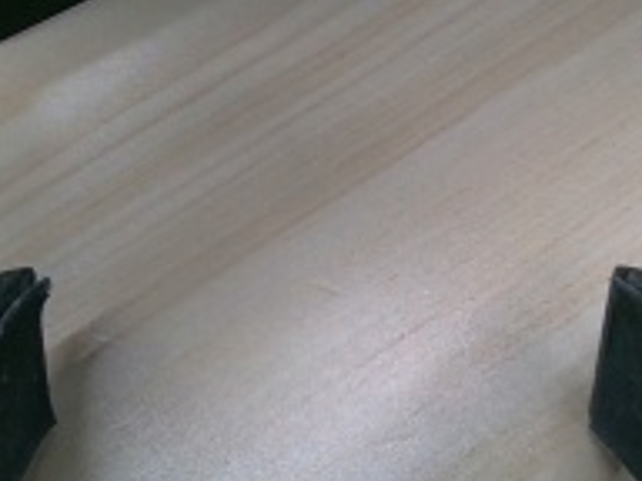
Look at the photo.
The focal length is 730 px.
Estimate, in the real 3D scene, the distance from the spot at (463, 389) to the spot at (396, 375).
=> 1.0 cm
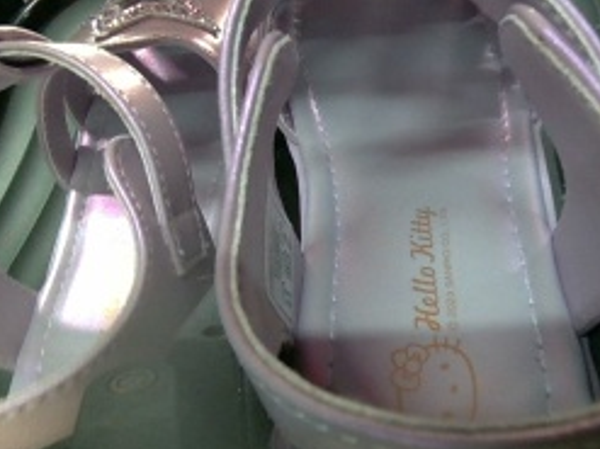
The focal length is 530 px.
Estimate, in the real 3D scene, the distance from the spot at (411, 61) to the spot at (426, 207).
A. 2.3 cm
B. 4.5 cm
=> B. 4.5 cm
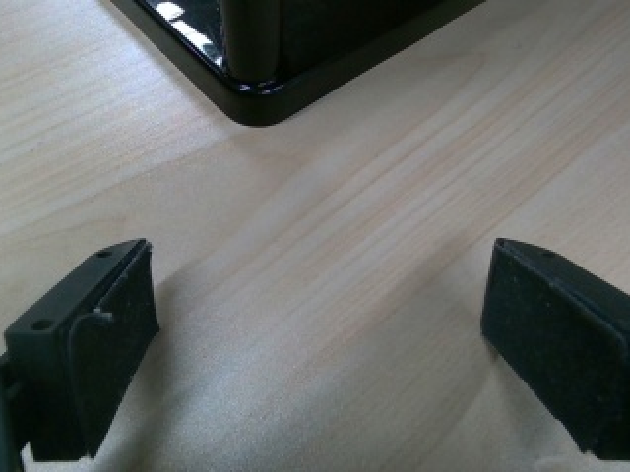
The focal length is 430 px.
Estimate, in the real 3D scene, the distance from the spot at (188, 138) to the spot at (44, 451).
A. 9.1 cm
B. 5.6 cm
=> A. 9.1 cm
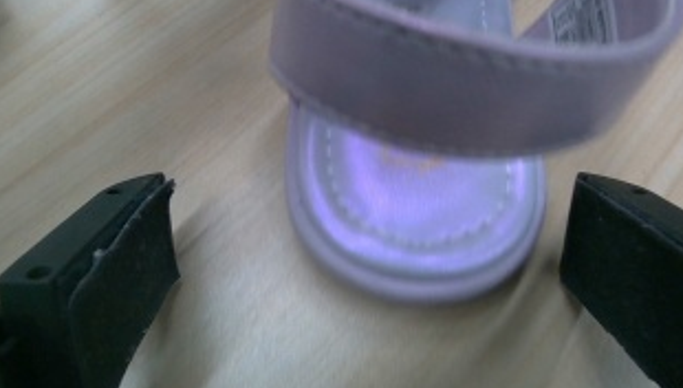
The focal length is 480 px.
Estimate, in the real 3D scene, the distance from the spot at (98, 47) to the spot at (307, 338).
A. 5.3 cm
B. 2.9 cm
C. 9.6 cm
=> C. 9.6 cm
